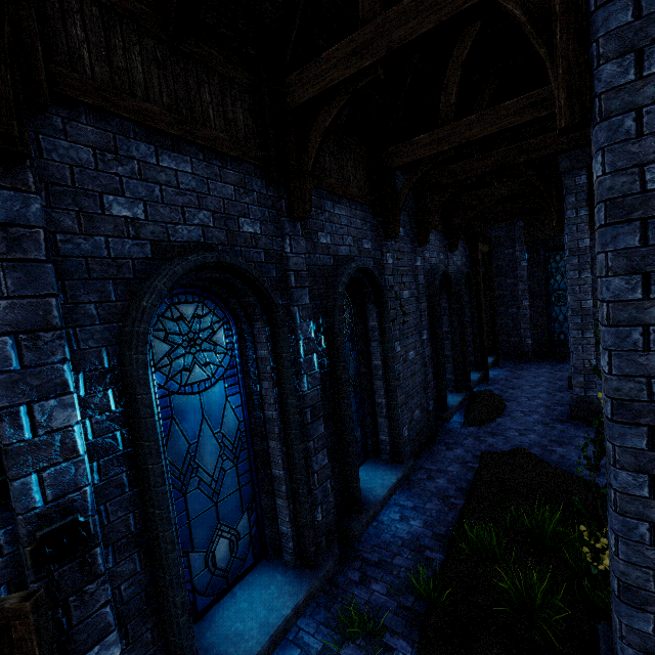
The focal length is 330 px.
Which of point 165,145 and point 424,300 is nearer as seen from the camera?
point 165,145

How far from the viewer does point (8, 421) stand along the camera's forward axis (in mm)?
2172

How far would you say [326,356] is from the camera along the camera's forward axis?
5215 millimetres

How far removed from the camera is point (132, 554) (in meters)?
2.80

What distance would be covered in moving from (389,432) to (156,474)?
495 cm

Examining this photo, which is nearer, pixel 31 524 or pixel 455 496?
pixel 31 524

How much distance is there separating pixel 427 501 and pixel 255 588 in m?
3.71

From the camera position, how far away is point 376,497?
18.8 feet

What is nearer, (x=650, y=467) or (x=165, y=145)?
(x=650, y=467)

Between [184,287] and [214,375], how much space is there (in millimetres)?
1101

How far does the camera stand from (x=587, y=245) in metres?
8.69

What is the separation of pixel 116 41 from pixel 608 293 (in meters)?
4.64

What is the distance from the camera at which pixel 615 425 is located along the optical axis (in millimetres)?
2680

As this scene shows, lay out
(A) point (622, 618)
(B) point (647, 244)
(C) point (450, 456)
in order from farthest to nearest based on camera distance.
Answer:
(C) point (450, 456)
(A) point (622, 618)
(B) point (647, 244)

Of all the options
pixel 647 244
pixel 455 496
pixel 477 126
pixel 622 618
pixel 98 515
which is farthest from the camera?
pixel 455 496

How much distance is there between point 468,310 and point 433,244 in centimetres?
439

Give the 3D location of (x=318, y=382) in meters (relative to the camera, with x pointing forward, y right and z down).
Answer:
(4.90, -0.13, 0.82)

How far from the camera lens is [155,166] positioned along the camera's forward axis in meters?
3.11

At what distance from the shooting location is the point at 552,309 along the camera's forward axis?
16188 mm

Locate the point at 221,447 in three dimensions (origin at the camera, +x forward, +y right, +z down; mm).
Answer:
(4031, -1304, 1480)

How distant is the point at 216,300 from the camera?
4059mm

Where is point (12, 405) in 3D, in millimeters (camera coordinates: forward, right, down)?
(2191, -2106, 524)

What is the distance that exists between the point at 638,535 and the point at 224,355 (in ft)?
14.1
